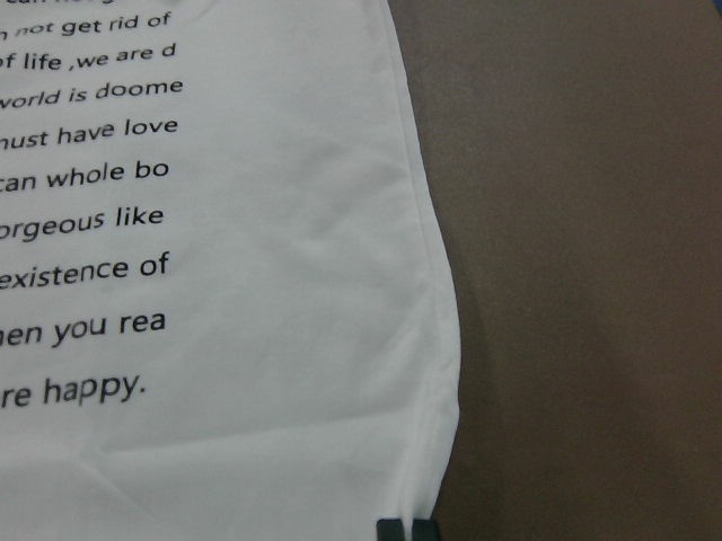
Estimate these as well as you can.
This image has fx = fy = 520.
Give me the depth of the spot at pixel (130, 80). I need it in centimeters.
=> I'd estimate 23.9 cm.
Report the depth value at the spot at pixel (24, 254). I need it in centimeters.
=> Maybe 20.4 cm.
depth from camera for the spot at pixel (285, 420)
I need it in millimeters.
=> About 175 mm.
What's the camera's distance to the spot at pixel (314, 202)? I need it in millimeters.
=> Roughly 210 mm.
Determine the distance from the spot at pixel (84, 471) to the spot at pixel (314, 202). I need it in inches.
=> Roughly 4.9 in.
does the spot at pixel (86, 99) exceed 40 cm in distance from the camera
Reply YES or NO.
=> NO
